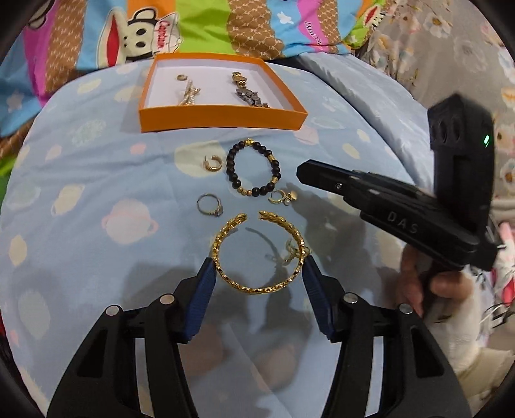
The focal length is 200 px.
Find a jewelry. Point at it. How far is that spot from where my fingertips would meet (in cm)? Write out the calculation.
Where the fingertips would meet: pixel (256, 260), depth ≈ 13.1 cm
Jewelry: pixel (261, 190), depth ≈ 18.5 cm
Ahead = object depth − fingertip depth = 18.5 − 13.1 = 5.4 cm
Right of the fingertips ≈ 0.4 cm
Down from the fingertips ≈ -5.2 cm
Total distance = √(ahead² + right² + down²) = √(5.4² + 0.4² + (-5.2)²) = 7.5 cm
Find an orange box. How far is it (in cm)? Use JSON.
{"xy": [160, 112], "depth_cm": 16.8}
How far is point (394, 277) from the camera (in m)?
0.18
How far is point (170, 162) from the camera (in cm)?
17.4
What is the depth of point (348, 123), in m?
0.33
